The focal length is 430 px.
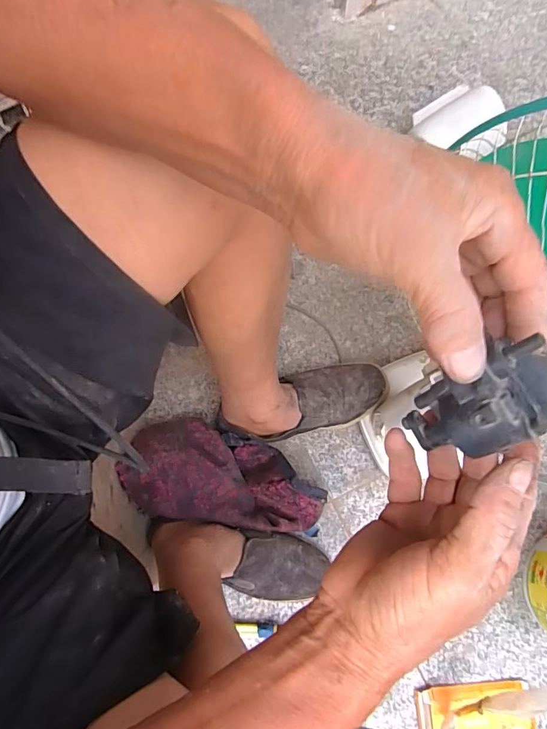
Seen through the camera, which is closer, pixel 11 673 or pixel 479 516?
pixel 479 516

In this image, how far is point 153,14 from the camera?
7.98 inches

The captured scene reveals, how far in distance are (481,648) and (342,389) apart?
0.42 metres

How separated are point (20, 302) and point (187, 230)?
5.05 inches

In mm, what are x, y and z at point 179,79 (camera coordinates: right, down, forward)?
(-37, -113, 204)

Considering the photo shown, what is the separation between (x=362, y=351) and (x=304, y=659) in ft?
1.81

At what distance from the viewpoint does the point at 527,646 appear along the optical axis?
535 millimetres

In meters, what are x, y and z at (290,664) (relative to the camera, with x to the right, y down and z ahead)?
(0.009, 0.148, 0.191)

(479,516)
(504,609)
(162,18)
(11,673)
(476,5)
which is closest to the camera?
(479,516)

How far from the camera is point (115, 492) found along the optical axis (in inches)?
20.44

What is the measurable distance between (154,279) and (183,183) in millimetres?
74

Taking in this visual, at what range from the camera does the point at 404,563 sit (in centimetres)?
18.1

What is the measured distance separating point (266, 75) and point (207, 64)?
2.7cm

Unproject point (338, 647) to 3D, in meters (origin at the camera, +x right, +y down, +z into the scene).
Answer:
(0.031, 0.135, 0.183)

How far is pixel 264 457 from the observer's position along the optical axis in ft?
2.02

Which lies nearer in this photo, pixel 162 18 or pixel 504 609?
pixel 162 18

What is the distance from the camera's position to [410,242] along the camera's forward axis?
16.7 centimetres

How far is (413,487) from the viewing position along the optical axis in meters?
0.24

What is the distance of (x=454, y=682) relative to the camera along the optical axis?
526mm

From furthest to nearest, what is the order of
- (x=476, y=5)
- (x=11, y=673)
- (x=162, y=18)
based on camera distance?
(x=476, y=5)
(x=11, y=673)
(x=162, y=18)

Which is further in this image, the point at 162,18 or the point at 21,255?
the point at 21,255

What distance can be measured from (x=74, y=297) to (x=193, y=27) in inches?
7.53

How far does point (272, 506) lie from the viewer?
623 mm
